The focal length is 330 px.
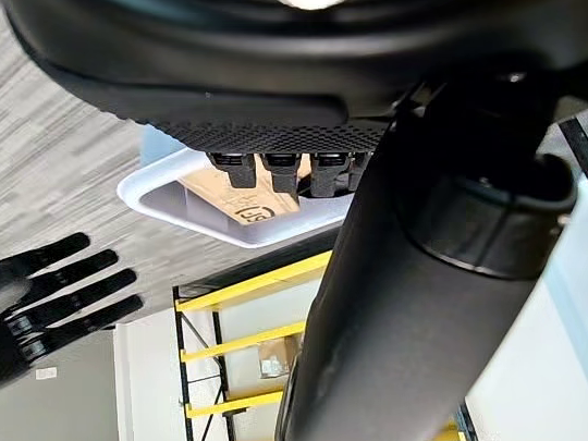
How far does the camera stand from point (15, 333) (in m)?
0.270

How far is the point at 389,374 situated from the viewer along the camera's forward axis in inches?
2.54

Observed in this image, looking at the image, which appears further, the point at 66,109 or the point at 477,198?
the point at 66,109

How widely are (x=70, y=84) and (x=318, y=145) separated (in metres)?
0.054

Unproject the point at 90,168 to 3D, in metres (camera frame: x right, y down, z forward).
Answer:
(-0.718, -0.185, 1.204)

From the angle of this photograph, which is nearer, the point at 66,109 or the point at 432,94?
the point at 432,94

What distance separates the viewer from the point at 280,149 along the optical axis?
0.093m

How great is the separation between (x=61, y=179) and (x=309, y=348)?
1.435m

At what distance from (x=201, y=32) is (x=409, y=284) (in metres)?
0.052

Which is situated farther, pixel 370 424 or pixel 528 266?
pixel 370 424

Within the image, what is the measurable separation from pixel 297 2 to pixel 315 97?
0.015m

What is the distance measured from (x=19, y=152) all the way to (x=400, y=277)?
52.68 inches

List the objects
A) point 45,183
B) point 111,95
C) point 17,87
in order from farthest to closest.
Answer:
point 45,183
point 17,87
point 111,95

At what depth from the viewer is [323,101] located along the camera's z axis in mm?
61

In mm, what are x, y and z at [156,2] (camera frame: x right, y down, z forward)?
(-21, -33, 51)

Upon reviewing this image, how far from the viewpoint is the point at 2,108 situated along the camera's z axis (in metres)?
0.888

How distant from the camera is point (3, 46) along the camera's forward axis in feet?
2.416

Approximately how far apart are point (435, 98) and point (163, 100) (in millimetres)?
51

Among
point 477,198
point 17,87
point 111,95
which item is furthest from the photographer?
point 17,87

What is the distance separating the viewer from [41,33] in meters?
0.055

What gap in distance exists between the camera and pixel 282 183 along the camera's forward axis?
160 mm

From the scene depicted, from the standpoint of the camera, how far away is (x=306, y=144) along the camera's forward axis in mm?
87

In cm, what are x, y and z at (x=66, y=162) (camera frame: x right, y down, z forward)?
(-76.4, -19.5, 114.9)
